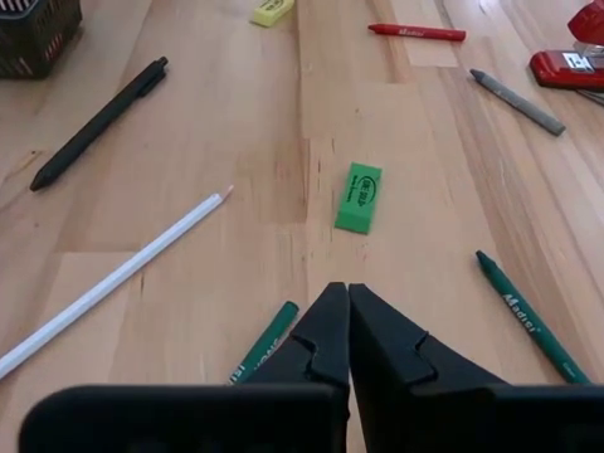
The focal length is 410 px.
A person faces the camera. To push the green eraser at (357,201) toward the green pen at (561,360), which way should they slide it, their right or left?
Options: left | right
left
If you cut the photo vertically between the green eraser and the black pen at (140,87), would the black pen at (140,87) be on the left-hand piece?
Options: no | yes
yes
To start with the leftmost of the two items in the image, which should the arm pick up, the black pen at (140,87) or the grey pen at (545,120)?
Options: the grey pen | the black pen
the black pen
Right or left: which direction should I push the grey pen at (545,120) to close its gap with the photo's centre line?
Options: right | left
left
